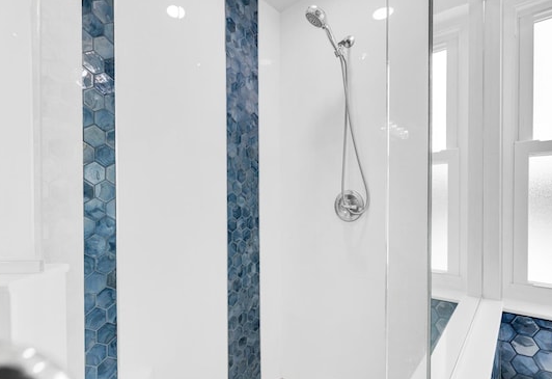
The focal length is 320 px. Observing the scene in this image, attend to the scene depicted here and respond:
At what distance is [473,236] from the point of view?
1.13 metres

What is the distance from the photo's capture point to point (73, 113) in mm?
990

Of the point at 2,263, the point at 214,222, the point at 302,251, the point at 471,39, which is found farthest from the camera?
the point at 302,251

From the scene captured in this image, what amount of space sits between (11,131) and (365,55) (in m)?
1.40

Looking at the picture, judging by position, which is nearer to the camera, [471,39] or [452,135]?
[452,135]

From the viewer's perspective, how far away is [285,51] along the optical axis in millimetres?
1850

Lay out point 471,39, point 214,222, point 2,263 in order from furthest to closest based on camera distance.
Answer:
point 214,222
point 471,39
point 2,263

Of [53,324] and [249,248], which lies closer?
[53,324]

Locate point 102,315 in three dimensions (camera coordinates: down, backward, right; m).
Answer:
(0.42, -1.02, -0.58)

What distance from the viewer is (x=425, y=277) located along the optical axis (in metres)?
0.45

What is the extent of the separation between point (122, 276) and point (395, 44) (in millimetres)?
1065

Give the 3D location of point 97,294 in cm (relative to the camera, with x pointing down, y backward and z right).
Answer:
(34, -101, -59)

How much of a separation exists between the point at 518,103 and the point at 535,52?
227 millimetres

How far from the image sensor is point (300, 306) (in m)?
1.74

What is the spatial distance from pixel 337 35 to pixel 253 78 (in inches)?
18.5

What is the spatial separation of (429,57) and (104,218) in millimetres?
1025

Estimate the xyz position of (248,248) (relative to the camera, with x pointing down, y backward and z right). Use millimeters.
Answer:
(305, -1613, -143)

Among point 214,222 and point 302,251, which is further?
point 302,251

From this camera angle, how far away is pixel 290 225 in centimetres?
181

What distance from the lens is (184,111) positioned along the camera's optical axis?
1324mm

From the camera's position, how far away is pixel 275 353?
175cm

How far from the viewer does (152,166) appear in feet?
3.91

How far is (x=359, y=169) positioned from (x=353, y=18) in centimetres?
73
